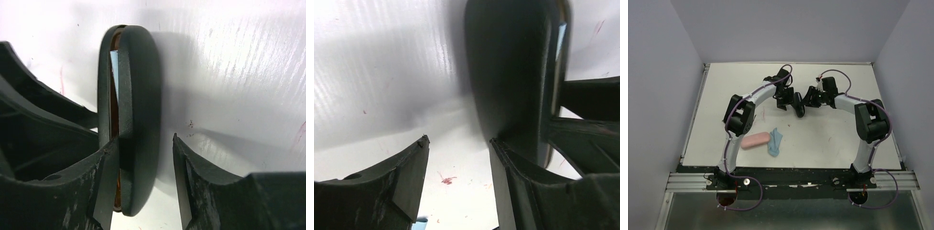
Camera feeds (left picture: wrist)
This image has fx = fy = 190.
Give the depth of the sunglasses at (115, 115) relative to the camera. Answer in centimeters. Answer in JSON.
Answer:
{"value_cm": 14.3}
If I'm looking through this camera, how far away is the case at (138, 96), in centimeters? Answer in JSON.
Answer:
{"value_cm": 13.6}
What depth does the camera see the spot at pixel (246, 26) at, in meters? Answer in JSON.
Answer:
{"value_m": 0.123}
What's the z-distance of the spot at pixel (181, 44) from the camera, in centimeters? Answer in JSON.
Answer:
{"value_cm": 15.6}
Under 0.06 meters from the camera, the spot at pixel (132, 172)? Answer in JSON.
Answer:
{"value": false}
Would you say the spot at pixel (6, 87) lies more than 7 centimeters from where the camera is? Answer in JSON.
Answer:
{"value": true}
